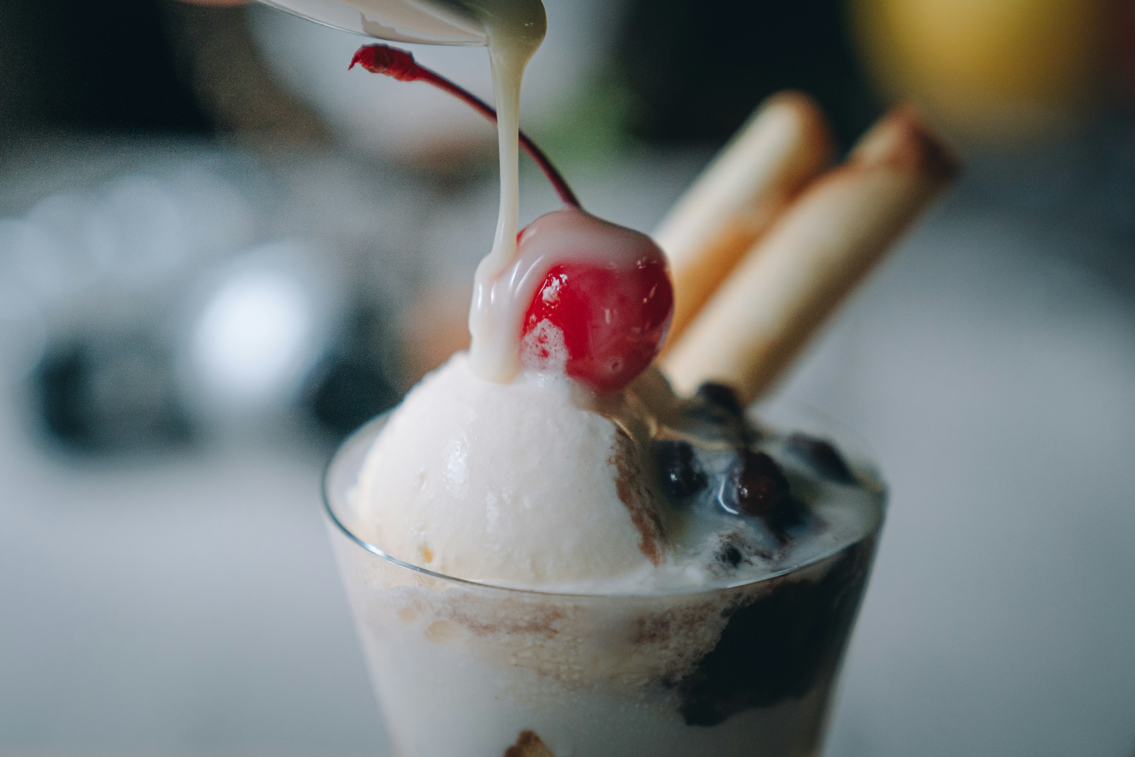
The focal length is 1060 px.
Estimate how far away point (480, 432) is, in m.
0.133
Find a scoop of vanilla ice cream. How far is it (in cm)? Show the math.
Pixel: (506, 485)
Edge pixels: (368, 453), (658, 521)
Size in pixels = sqrt((658 - 368)**2 + (521 - 453)**2) = 298 px
Physical size ~ 3.7 cm
Depth = focal length * physical size / size in pixels = 1060 * 3.7 / 298 = 13.2 cm
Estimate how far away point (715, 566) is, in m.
0.126
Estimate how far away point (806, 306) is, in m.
0.192
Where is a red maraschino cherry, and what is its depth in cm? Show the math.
Pixel: (582, 273)
Edge pixels: (382, 44), (647, 364)
Size in pixels = sqrt((647 - 382)**2 + (364 - 44)**2) = 415 px
Physical size ~ 5.3 cm
Depth = focal length * physical size / size in pixels = 1060 * 5.3 / 415 = 13.5 cm
